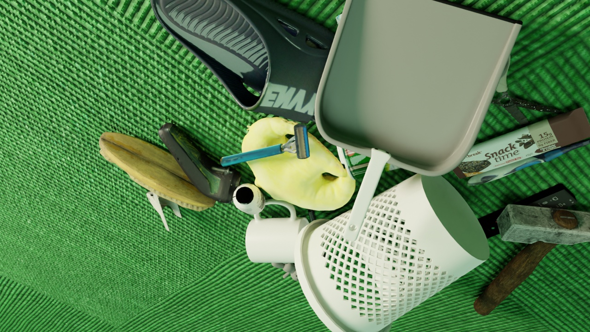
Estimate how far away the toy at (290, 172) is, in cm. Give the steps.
Opposite edges: (247, 127), (348, 201)
True span across the line of sight ≈ 17.2 cm
Span in the image = √((348 − 247)² + (201 − 127)²) = 125 px
Focal length ≈ 420 px
Depth = focal length × true span ÷ span in the image = 420 × 17.2 ÷ 125 = 57.8 cm
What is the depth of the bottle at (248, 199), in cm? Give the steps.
Opposite edges: (232, 199), (265, 199)
True span across the line of sight ≈ 4.8 cm
Span in the image = 265 − 232 = 33 px
Depth = focal length × true span ÷ span in the image = 420 × 4.8 ÷ 33 = 61.1 cm
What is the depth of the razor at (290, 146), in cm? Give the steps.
Opposite edges: (220, 159), (309, 150)
True span across the line of sight ≈ 11.3 cm
Span in the image = √((309 − 220)² + (159 − 150)²) = 89 px
Depth = focal length × true span ÷ span in the image = 420 × 11.3 ÷ 89 = 53.3 cm
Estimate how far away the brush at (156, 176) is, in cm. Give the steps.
Opposite edges: (100, 137), (214, 204)
True span across the line of sight ≈ 20.4 cm
Span in the image = √((214 − 100)² + (204 − 137)²) = 132 px
Depth = focal length × true span ÷ span in the image = 420 × 20.4 ÷ 132 = 64.9 cm
